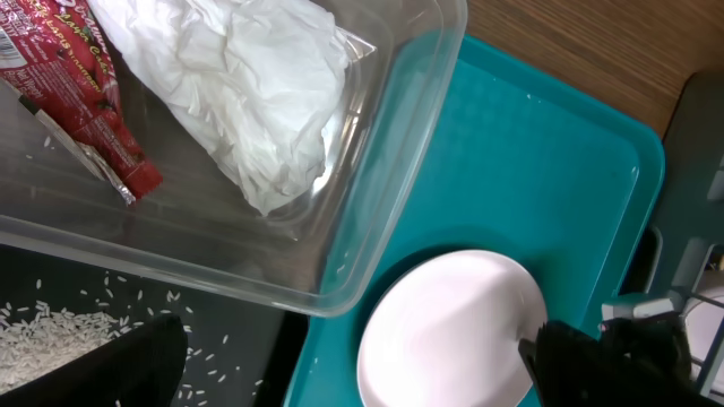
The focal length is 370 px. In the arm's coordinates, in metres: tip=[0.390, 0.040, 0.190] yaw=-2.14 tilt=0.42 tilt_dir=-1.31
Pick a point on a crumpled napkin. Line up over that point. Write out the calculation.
Crumpled napkin: pixel (250, 80)
Spot straight below the gripper: (289, 211)
Error right in the picture ≈ -0.025 m
Error up in the picture ≈ 0.087 m
Picture right, in the arm's axes = (cos(yaw), sin(yaw)) = (cos(-2.14), sin(-2.14)) = (-0.539, -0.842)
Picture up, in the arm's axes = (-sin(yaw), cos(yaw)) = (0.842, -0.539)
Move = error right × picture right + error up × picture up = -0.025 × (-0.539, -0.842) + 0.087 × (0.842, -0.539) = (0.087, -0.026) m
New position = tip + move = (0.390, 0.040) + (0.087, -0.026) = (0.477, 0.014) m
Length of the move = √(0.087² + (-0.026)²) = 0.091 m
Lined up before moving (within 0.02 m)? 0.091 ≥ 0.02, so no
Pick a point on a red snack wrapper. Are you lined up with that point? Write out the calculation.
Red snack wrapper: pixel (68, 80)
Spot straight below the gripper: (289, 211)
Error right in the picture ≈ -0.119 m
Error up in the picture ≈ 0.083 m
Picture right, in the arm's axes = (cos(yaw), sin(yaw)) = (cos(-2.14), sin(-2.14)) = (-0.539, -0.842)
Picture up, in the arm's axes = (-sin(yaw), cos(yaw)) = (0.842, -0.539)
Move = error right × picture right + error up × picture up = -0.119 × (-0.539, -0.842) + 0.083 × (0.842, -0.539) = (0.134, 0.055) m
New position = tip + move = (0.390, 0.040) + (0.134, 0.055) = (0.524, 0.095) m
Length of the move = √(0.134² + 0.055²) = 0.145 m
Lined up (within 0.02 m)? 0.145 ≥ 0.02, so no
